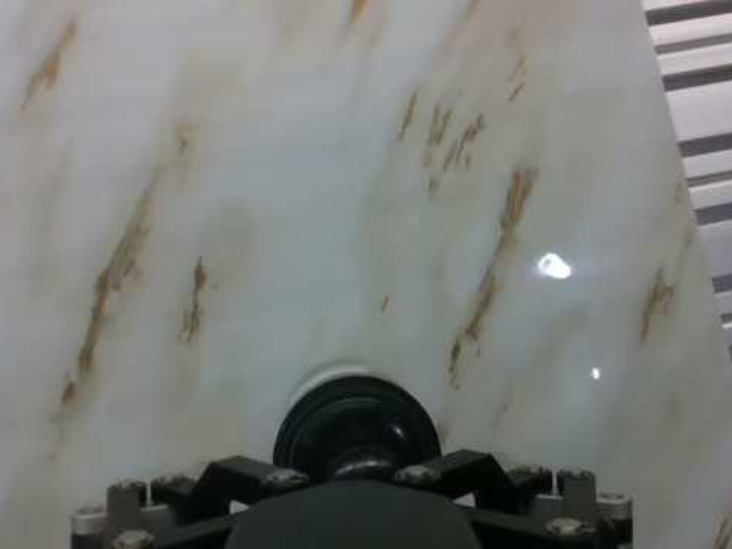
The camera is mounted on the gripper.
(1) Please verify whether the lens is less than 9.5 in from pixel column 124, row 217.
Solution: nope
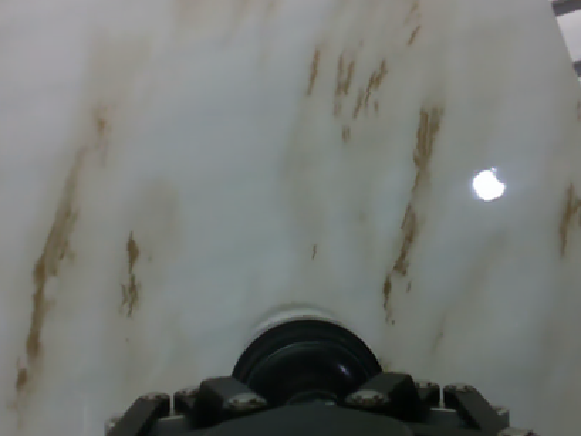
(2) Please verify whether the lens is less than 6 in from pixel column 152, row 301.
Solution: nope
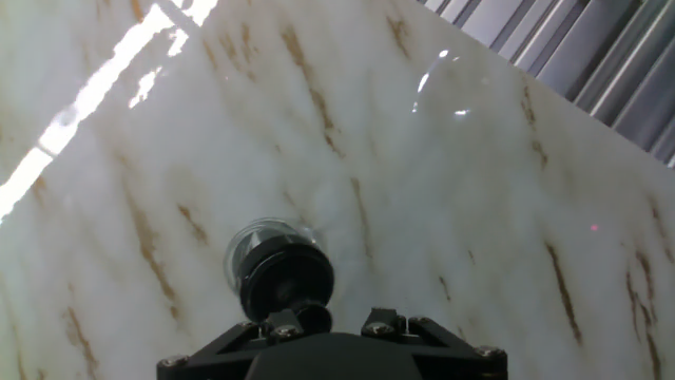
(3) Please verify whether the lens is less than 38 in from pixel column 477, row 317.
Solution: yep
